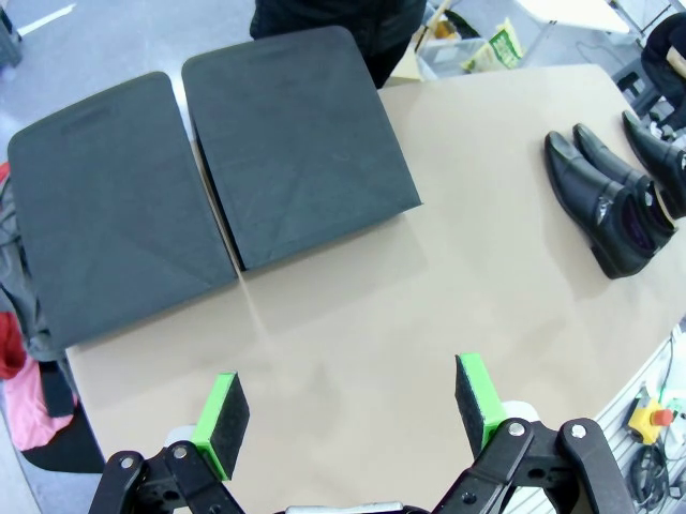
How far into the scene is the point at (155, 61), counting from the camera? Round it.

~159 cm

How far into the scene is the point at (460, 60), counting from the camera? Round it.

~182 cm

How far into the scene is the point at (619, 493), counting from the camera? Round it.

~6 cm

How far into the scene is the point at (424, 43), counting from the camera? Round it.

~164 cm

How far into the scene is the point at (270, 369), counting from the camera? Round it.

~42 cm

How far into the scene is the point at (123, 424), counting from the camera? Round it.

~36 cm

